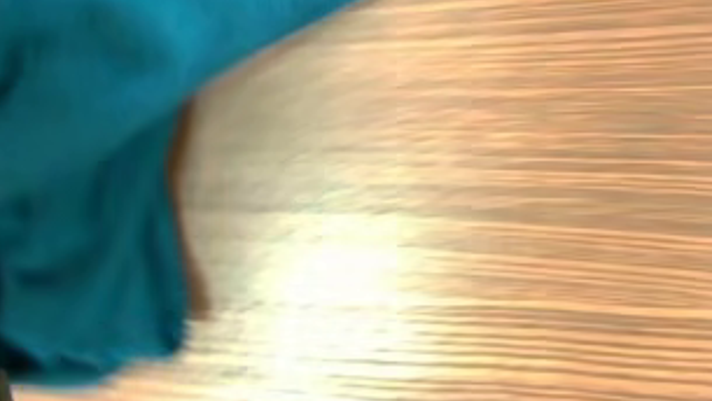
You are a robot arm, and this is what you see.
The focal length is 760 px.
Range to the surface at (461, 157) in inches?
about 9.9 in

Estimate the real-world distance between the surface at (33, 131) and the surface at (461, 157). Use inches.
about 6.5 in

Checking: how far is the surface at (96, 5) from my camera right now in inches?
about 10.5 in

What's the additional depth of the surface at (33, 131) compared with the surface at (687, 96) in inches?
about 3.1 in

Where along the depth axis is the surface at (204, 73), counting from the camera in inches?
about 10.6 in

